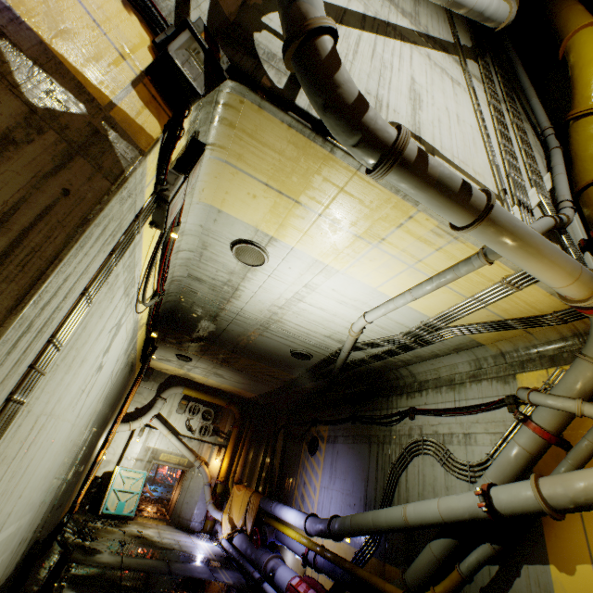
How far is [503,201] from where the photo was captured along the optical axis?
5.48 m

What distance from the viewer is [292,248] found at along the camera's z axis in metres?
6.00

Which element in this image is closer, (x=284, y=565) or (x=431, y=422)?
(x=431, y=422)

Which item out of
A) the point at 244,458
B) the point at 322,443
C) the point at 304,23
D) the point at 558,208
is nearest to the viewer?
the point at 304,23

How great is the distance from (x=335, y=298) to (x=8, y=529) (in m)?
6.40

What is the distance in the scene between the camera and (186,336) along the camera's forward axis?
11.9 metres

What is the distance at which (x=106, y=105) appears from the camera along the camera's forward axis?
2.34 m

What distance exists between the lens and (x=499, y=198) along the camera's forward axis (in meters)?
5.62

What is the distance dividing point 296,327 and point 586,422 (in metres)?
6.61

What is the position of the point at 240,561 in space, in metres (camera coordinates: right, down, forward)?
(-2.19, 10.36, 11.61)

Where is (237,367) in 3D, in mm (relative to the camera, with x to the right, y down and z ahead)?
(-2777, 3345, 13992)

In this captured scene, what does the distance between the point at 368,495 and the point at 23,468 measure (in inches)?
368

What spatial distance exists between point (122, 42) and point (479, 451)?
938cm

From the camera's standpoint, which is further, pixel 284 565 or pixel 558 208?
pixel 284 565

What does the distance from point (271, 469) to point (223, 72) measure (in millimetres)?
17229

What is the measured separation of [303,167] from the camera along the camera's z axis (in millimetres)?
4398

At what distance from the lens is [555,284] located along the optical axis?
4547 mm

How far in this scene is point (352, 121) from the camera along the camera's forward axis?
328 centimetres

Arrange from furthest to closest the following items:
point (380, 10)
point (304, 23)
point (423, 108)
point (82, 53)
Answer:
point (380, 10) > point (423, 108) > point (304, 23) > point (82, 53)

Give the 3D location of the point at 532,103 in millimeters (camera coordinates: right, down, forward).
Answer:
(7065, -5788, 8883)

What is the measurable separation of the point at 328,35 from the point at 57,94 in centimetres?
265

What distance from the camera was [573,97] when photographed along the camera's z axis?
7535 millimetres

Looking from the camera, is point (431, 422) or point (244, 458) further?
point (244, 458)
